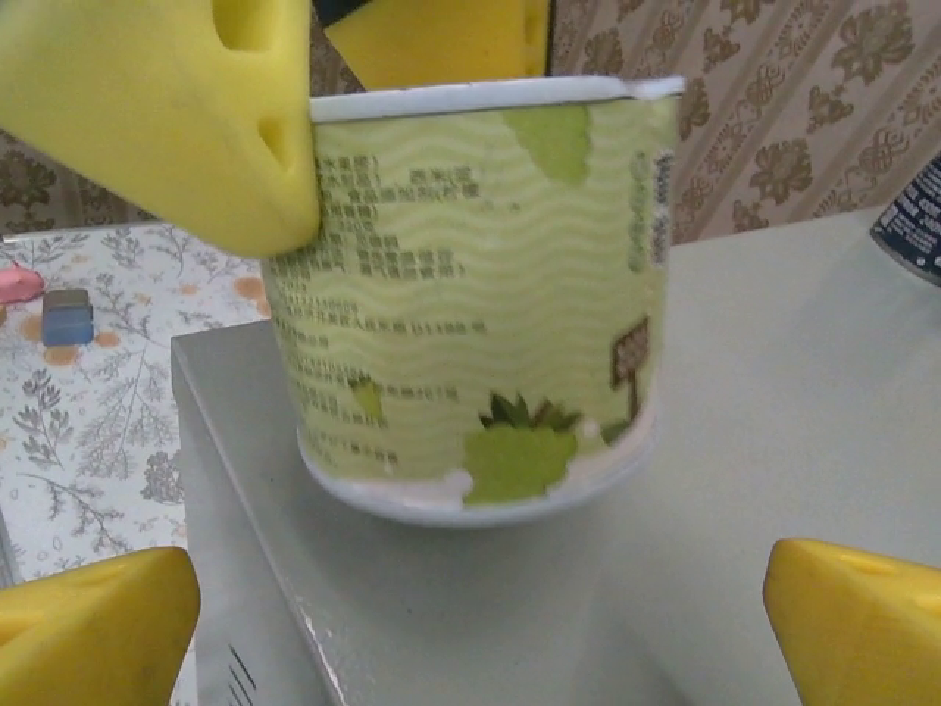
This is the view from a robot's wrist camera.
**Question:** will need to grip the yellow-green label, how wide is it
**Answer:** 6.2cm

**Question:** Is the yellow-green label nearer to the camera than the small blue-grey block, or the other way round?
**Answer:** the yellow-green label

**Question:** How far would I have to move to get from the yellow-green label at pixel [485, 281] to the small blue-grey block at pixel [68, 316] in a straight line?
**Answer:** 60.8cm

